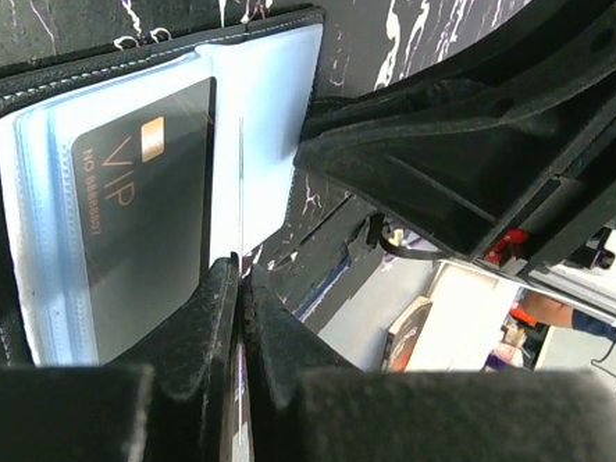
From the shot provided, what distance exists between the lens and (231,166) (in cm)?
18.5

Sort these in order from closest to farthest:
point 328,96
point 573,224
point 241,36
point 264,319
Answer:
1. point 264,319
2. point 241,36
3. point 573,224
4. point 328,96

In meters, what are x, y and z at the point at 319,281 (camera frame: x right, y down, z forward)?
(0.007, 0.034, 0.378)

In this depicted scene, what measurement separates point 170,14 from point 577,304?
775mm

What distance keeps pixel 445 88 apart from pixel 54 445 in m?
0.201

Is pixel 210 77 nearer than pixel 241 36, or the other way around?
pixel 210 77

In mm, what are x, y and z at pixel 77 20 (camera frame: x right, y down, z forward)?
(-53, -49, 119)

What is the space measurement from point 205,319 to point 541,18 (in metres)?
0.162

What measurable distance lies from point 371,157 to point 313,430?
18.7 centimetres

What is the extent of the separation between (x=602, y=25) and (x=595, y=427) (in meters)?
0.164

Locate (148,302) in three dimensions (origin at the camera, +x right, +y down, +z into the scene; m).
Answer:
(-0.050, 0.023, 0.169)

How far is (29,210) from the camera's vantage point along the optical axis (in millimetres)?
116

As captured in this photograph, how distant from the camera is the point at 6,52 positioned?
0.107m

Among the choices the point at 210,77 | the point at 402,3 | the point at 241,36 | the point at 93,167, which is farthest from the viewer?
the point at 402,3

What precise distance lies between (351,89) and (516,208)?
115mm

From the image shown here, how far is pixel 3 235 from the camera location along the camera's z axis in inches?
4.55

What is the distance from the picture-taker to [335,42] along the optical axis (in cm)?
24.3

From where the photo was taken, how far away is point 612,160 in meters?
0.188

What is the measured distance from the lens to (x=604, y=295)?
77.4 centimetres

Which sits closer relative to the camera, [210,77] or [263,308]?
[263,308]

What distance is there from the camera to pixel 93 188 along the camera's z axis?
12.7 centimetres

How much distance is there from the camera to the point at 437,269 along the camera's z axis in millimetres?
902

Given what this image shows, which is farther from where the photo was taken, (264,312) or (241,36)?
(241,36)
